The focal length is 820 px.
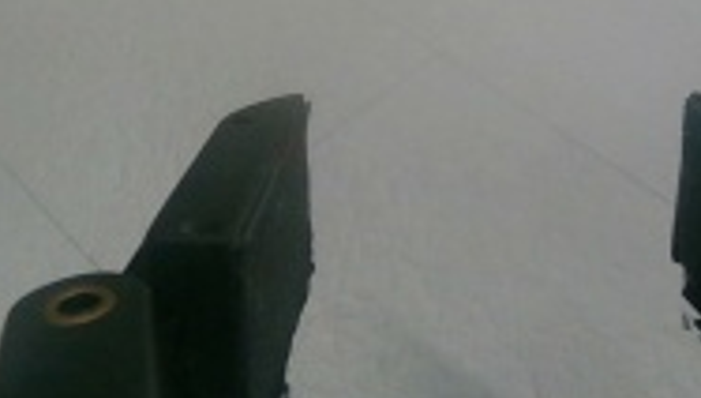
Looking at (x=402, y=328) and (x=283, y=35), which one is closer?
(x=402, y=328)

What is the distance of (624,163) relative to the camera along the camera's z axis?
17.5 cm

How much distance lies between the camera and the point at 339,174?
0.574 feet

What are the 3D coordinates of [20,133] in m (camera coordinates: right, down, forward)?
(-0.072, -0.015, 0.184)

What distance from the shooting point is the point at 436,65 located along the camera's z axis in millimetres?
195

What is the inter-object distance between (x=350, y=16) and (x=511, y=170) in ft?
0.202

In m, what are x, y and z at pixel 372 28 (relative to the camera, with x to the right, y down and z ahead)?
(0.006, -0.043, 0.203)

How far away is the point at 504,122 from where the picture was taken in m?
0.183

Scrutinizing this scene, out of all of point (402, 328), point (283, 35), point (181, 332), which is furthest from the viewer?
point (283, 35)

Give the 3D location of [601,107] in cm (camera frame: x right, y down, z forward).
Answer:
(5.9, -2.1, 18.6)

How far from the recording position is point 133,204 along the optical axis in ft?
0.563

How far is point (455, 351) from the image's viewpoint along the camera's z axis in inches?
5.91

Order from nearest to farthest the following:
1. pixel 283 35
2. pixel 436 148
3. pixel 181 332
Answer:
1. pixel 181 332
2. pixel 436 148
3. pixel 283 35

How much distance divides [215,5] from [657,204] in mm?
119

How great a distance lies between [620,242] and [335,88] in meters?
0.073

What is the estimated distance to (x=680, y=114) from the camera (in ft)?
0.601

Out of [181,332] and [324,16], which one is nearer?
[181,332]

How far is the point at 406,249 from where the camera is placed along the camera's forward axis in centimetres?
16.3

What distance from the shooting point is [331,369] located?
0.149 m

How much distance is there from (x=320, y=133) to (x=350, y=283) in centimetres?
3.9

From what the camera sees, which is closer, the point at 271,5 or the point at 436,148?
the point at 436,148

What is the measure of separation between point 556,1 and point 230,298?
0.161 meters

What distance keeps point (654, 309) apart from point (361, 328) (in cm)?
5.6
